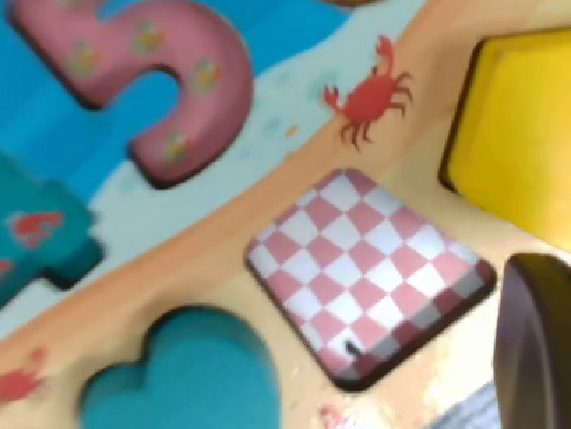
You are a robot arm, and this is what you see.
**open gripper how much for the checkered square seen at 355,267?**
0.029 meters

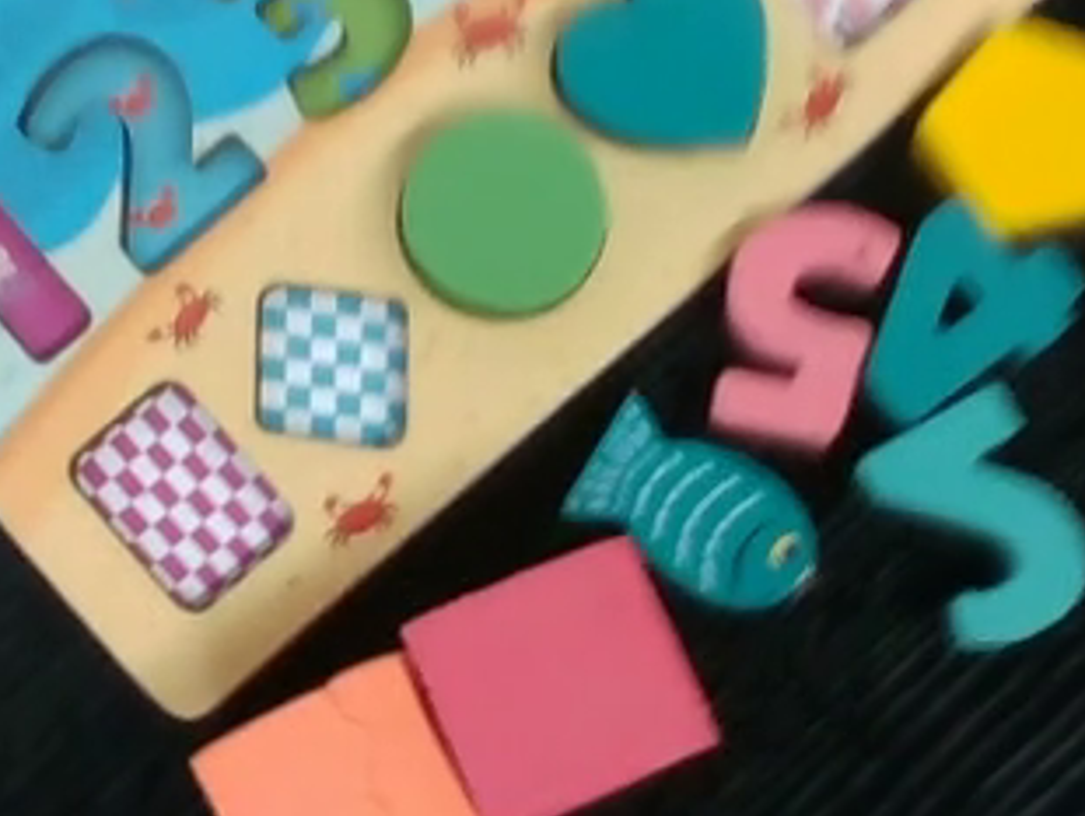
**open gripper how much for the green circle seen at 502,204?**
0.035 meters

